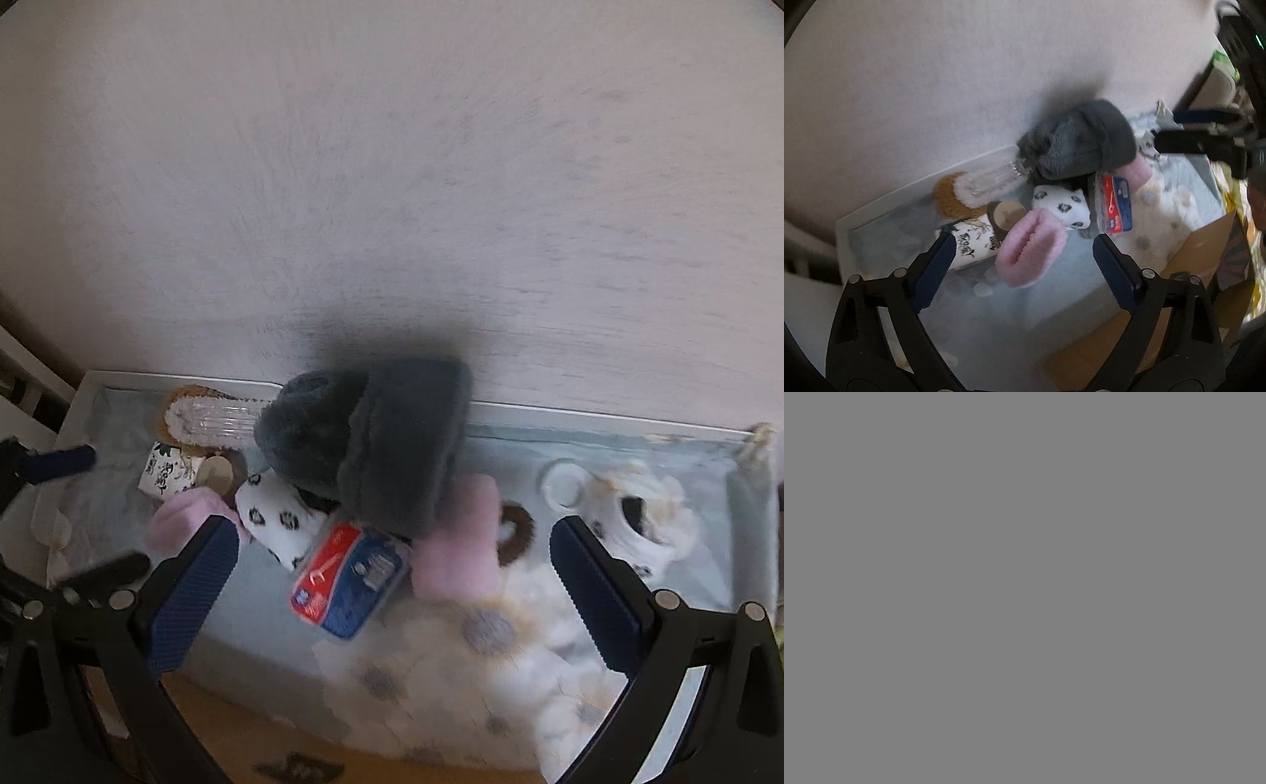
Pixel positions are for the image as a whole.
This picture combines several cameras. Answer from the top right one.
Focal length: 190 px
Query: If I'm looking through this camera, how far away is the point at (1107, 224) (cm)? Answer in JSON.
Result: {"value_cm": 18}
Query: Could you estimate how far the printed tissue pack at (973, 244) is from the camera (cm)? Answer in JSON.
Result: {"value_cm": 17}
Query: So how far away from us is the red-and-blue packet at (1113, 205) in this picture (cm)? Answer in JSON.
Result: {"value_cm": 18}
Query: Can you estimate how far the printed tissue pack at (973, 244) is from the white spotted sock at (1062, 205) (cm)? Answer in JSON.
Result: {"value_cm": 9}
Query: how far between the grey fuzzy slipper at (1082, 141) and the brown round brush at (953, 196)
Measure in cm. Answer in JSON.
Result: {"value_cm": 14}
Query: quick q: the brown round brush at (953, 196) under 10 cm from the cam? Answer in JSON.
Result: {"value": false}
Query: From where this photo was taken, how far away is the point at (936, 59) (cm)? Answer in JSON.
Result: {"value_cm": 8}
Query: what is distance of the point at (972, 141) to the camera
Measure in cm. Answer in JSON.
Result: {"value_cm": 16}
